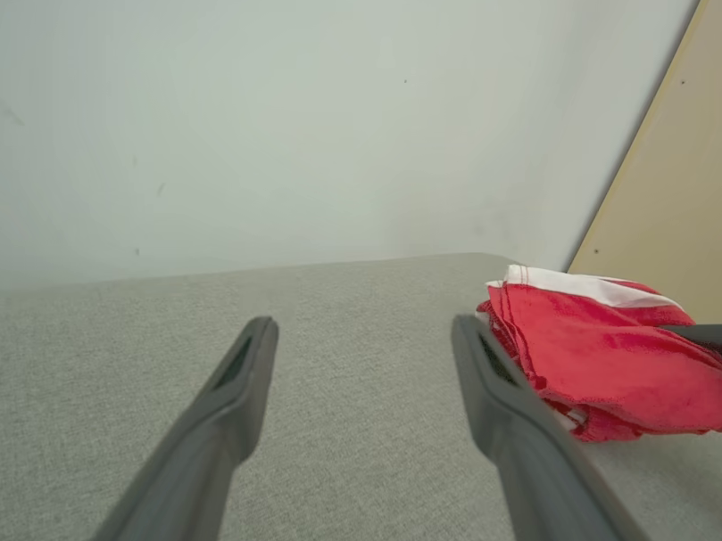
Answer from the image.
Is the point at (254, 505) at less than 100 mm from the camera?

no

Along the camera's depth axis, how much farther is the point at (255, 71) than the point at (284, 287)? Give it in mm.

around 178 mm

Tell me if the point at (710, 156) is beyond 800 mm from the camera.

yes

Say which is nearer to the lens: the point at (1, 184) or the point at (323, 4).

the point at (1, 184)

What's the z-distance of the point at (683, 485) from the camera? Give it in mm.

around 283 mm

Can you estimate how far the point at (254, 505) is from the point at (1, 184)? Give it in mm.

around 488 mm

